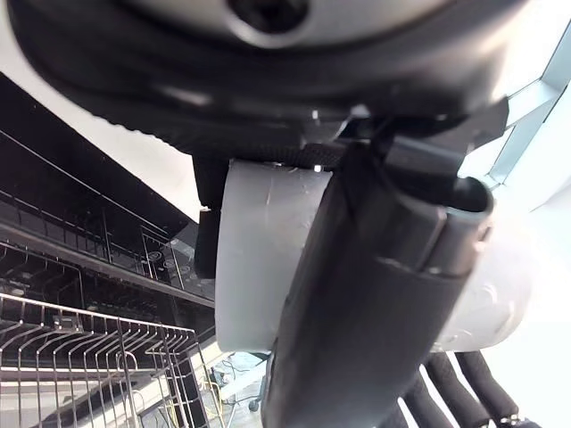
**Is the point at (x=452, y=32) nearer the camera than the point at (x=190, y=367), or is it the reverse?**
The point at (x=452, y=32).

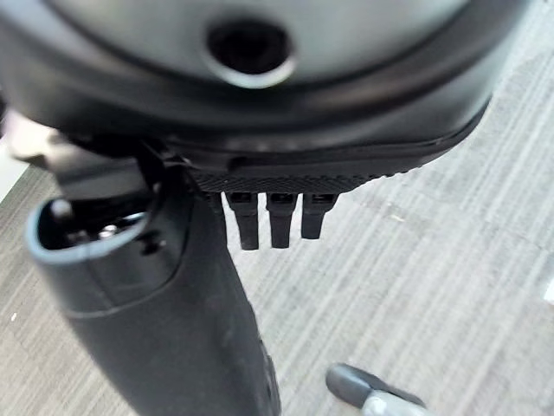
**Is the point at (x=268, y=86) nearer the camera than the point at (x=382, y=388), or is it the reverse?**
The point at (x=268, y=86).

